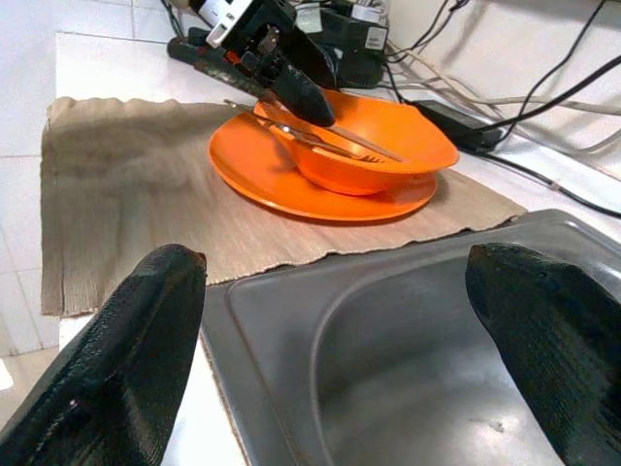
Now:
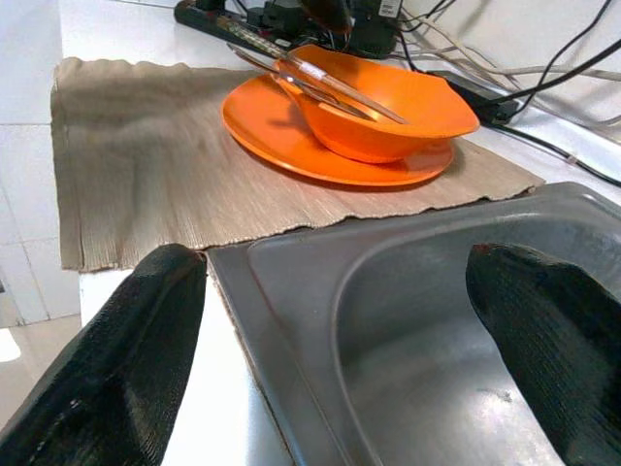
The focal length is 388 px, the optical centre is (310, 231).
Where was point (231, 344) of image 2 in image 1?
[208, 390]
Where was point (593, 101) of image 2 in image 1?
[573, 129]
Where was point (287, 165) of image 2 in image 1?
[270, 203]
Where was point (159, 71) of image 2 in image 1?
[149, 108]
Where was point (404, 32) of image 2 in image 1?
[390, 63]
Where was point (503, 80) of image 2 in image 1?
[486, 109]
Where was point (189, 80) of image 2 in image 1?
[178, 116]
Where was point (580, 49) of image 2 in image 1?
[557, 80]
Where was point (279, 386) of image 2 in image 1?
[254, 434]
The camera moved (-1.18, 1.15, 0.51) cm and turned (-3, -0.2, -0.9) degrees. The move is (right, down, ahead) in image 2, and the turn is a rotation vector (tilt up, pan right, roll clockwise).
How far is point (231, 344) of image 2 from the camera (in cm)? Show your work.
Same point in image 1: (208, 390)
Lens distortion: small
Corrected for the turn = (208, 390) rotated by (3, 0.2, 0.9) degrees = (209, 365)
Parallax in x = 209 - 231 = -22 px
Pixels from centre = 209 - 310 = -101 px
Depth = (focal length · move right - pixels from centre · move ahead) / parallax = (388 · (-1.18) - (-101) · 0.51) / (-22) = (-457.84 - (-51.51)) / (-22) = -406.33 / (-22) = 18.5 cm
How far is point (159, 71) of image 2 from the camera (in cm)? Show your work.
Same point in image 1: (149, 108)
Lens distortion: small
Corrected for the turn = (149, 108) rotated by (3, 0.2, 0.9) degrees = (150, 83)
Parallax in y = 83 - 71 = 12 px
Pixels from centre = 83 - 231 = -148 px
Depth = (focal length · move down - pixels from centre · move ahead) / parallax = (388 · 1.15 - (-148) · 0.51) / 12 = (446.2 - (-75.48)) / 12 = 521.68 / 12 = 43.5 cm
